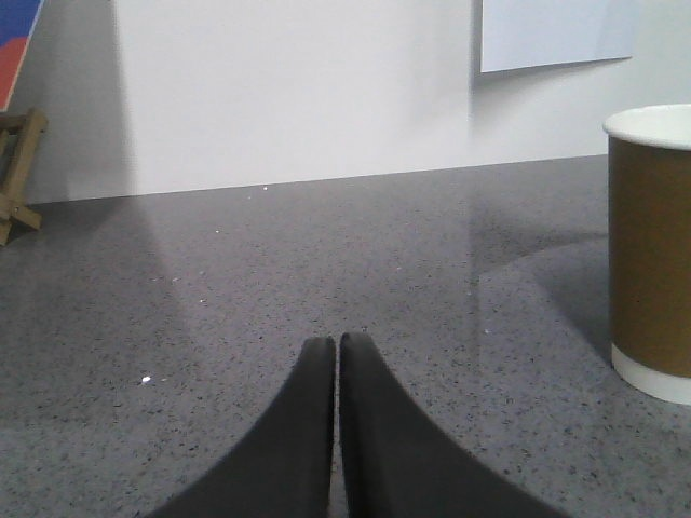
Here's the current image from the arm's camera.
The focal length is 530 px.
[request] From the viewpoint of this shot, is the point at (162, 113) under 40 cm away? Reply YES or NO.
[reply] NO
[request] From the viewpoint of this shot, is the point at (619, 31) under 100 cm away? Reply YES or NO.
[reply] YES
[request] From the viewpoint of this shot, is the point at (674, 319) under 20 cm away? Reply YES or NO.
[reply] NO
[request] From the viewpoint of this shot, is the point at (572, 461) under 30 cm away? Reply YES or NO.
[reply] YES
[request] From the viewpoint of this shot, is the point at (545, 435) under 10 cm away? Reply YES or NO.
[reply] NO
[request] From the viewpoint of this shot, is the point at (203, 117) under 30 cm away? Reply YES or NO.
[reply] NO
